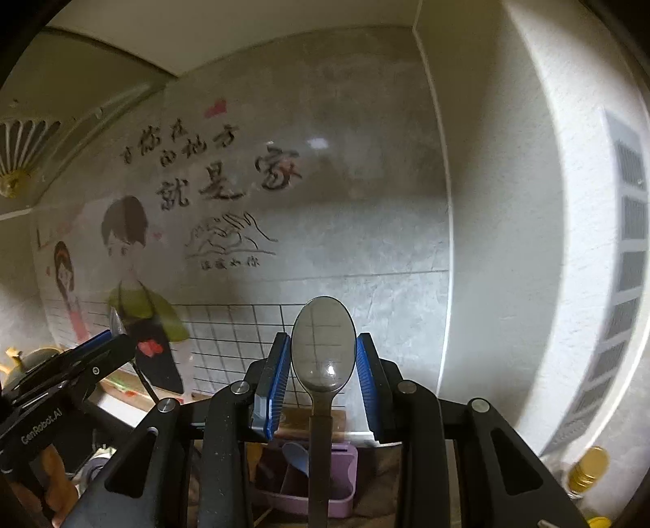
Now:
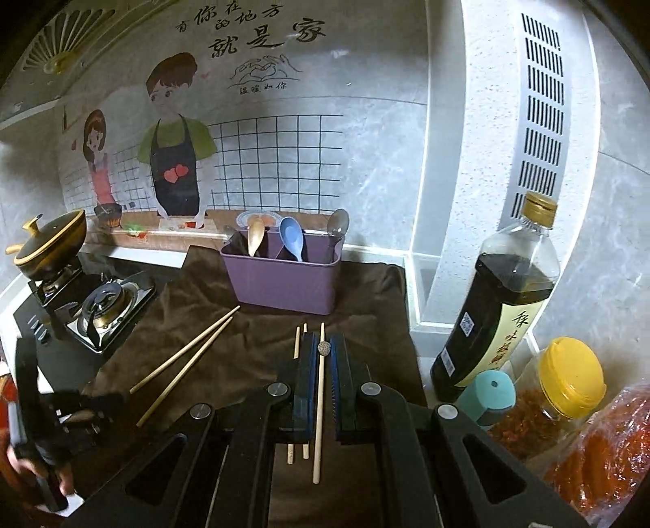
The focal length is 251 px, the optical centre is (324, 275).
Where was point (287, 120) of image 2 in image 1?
[266, 311]
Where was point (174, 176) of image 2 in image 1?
[149, 350]
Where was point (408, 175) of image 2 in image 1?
[425, 362]
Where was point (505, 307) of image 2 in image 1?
out of view
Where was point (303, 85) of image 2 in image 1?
[281, 262]
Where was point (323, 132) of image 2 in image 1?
[317, 326]
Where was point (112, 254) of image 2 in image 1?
[100, 403]
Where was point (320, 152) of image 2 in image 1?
[316, 349]
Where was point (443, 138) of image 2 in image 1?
[482, 354]
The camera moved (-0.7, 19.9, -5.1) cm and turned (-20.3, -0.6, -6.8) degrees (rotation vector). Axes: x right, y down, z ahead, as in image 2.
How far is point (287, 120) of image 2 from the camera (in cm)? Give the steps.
In image 1: (266, 311)
Lens distortion: too large to triangulate
Depth ≈ 38.5 cm
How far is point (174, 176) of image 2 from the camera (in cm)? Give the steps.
In image 1: (149, 350)
Lens distortion: too large to triangulate
Depth ≈ 48.7 cm
